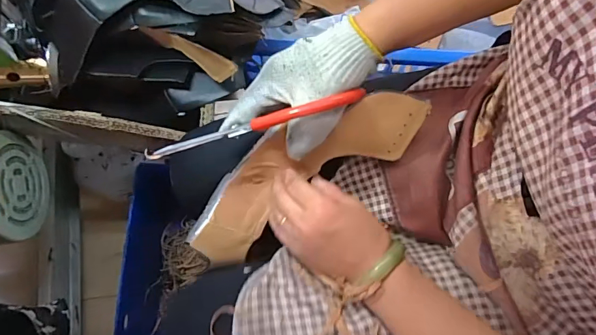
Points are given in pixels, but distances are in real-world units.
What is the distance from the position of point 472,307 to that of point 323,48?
258mm

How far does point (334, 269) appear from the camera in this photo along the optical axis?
36.3cm

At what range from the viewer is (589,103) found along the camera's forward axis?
0.221 meters

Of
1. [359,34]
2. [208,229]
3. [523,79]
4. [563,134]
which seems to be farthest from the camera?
[208,229]

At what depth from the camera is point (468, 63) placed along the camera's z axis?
428mm

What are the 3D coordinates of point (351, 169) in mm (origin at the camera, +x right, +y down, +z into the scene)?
(55, 2, 431)

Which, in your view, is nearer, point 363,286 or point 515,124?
point 515,124

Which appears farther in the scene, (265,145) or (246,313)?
(265,145)

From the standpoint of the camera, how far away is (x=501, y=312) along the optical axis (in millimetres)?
359

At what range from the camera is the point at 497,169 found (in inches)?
13.98

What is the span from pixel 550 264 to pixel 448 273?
0.090 meters

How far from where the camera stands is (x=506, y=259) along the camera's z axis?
347 millimetres

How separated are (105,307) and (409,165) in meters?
0.914

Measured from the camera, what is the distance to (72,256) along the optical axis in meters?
0.948

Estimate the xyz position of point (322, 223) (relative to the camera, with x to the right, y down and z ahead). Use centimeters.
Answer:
(2.0, 4.6, 34.4)

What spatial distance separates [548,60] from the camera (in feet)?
0.822

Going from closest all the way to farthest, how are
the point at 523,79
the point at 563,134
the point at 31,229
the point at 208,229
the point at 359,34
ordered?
1. the point at 563,134
2. the point at 523,79
3. the point at 359,34
4. the point at 208,229
5. the point at 31,229

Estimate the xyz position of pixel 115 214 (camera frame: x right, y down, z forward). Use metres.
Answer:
(-0.480, 0.124, 1.105)

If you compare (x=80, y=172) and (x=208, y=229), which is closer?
(x=208, y=229)

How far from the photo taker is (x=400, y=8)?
13.46 inches

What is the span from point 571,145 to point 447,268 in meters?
0.189

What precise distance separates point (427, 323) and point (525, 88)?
0.647ft

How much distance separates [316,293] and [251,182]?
0.131m
